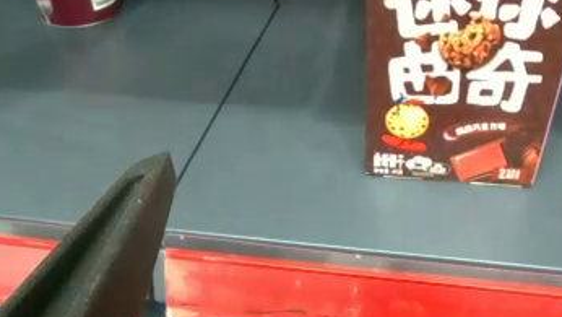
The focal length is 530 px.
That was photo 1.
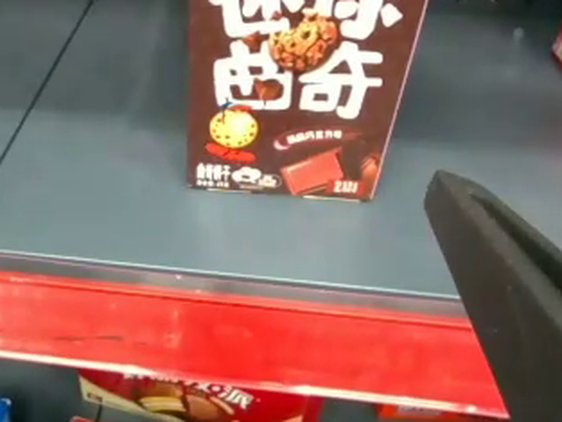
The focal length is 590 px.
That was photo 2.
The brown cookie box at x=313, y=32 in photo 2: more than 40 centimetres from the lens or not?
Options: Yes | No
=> No
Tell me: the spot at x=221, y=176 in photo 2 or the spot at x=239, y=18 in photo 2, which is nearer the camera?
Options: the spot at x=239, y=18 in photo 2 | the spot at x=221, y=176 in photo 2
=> the spot at x=239, y=18 in photo 2
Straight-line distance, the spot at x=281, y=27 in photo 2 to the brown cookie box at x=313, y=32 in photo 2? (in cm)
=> 1.2 centimetres.
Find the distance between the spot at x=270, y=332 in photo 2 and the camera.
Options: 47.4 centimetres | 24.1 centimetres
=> 24.1 centimetres
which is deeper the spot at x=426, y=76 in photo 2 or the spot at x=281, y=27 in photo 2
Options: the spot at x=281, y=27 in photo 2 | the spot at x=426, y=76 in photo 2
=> the spot at x=426, y=76 in photo 2
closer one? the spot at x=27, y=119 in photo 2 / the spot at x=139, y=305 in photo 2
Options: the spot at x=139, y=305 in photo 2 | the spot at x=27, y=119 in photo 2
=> the spot at x=139, y=305 in photo 2
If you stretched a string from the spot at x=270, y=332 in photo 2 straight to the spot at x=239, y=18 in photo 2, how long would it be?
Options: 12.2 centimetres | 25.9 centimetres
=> 12.2 centimetres
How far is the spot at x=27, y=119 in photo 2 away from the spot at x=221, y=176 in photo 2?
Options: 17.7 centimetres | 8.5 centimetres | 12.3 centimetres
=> 12.3 centimetres
